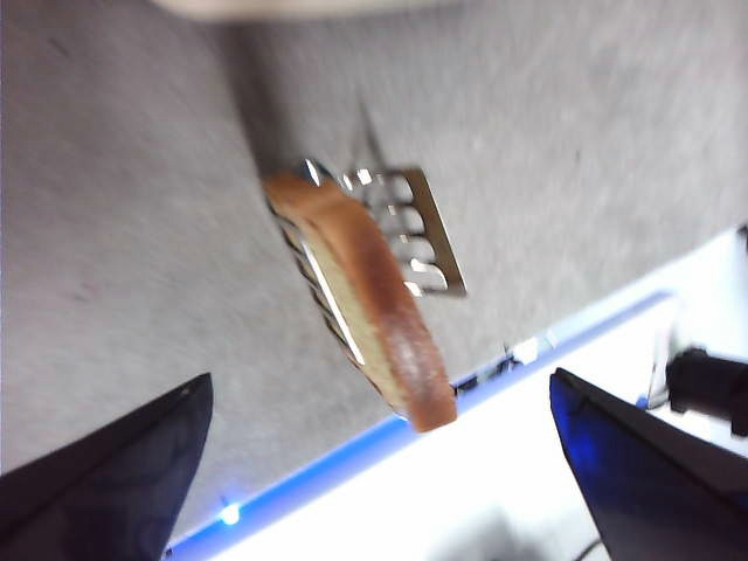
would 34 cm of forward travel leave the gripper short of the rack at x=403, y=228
No.

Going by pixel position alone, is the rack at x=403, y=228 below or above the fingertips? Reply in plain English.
The rack at x=403, y=228 appears above the fingertips in the 2D image.

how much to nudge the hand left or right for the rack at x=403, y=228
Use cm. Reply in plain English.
1.3 cm to the right, approximately.

